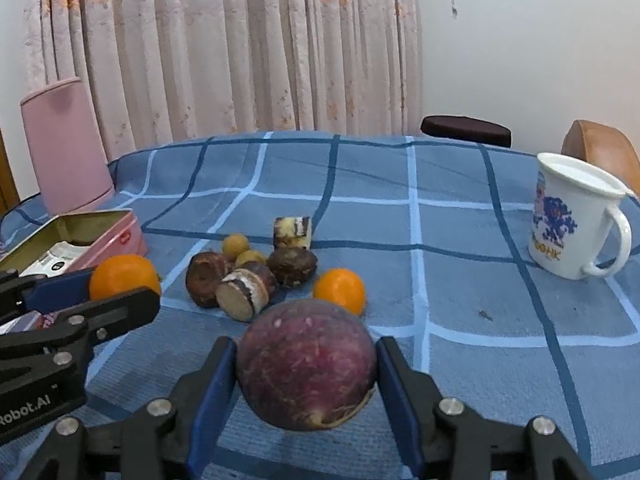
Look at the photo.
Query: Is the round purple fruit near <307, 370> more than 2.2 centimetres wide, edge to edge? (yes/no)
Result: yes
